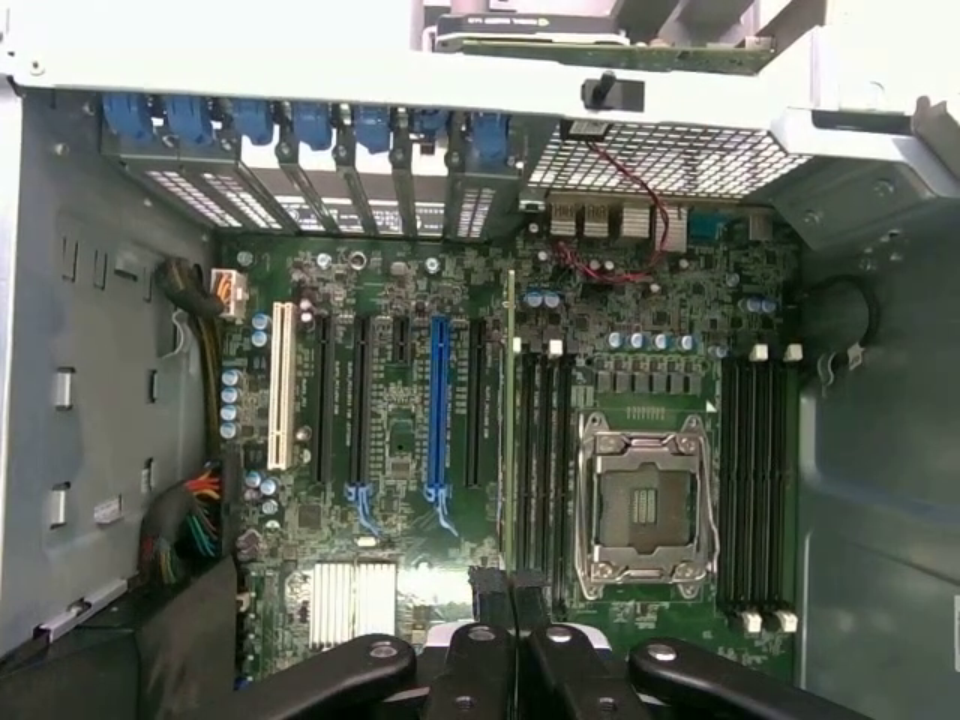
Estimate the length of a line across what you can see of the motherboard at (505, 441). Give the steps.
True span: about 31.6 cm
Opposite edges: (226, 441), (793, 442)
Apparent span = sqrt((793 - 226)^2 + (442 - 441)^2) = 567 px
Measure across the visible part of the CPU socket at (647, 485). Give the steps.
True span: about 8.3 cm
Opposite edges: (647, 432), (647, 582)
Apparent span = 582 - 432 = 150 px
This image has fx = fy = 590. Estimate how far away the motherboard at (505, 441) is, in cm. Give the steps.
Distance from the camera = focal length * true span / apparent span = 590 * 31.6 / 567 = 32.9 cm
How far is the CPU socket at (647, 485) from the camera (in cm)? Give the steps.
Distance from the camera = focal length * true span / apparent span = 590 * 8.3 / 150 = 32.6 cm
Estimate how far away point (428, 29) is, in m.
0.299
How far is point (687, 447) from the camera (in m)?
0.329
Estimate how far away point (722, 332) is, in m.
0.337
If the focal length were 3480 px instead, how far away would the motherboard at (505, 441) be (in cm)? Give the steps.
Distance from the camera = focal length * true span / apparent span = 3480 * 31.6 / 567 = 193.9 cm
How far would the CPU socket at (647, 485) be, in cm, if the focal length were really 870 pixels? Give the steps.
Distance from the camera = focal length * true span / apparent span = 870 * 8.3 / 150 = 48.1 cm
